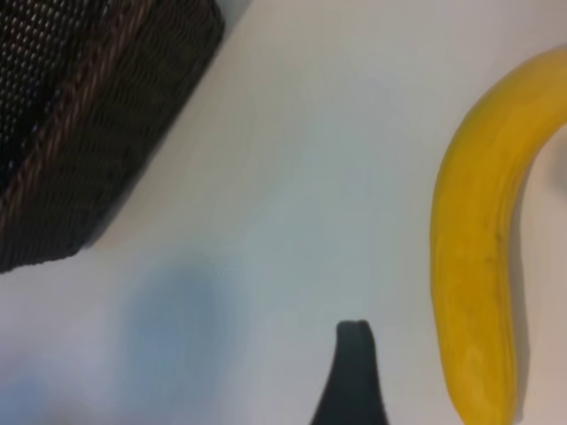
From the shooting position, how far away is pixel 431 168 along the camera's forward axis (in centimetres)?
26.4

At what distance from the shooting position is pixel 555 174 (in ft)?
0.78

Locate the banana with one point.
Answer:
(478, 265)

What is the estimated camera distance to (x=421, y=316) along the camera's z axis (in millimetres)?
251

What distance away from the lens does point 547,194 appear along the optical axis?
0.782ft
